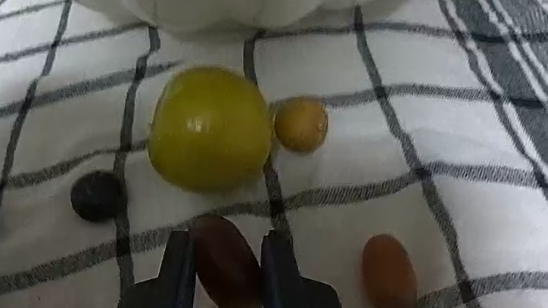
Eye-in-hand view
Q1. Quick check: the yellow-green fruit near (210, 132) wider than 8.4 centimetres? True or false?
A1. false

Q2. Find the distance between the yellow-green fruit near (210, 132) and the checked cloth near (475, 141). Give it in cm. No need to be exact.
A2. 12

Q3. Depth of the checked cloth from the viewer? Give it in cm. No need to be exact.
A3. 19

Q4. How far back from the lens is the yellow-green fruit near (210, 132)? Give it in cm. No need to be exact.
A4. 16

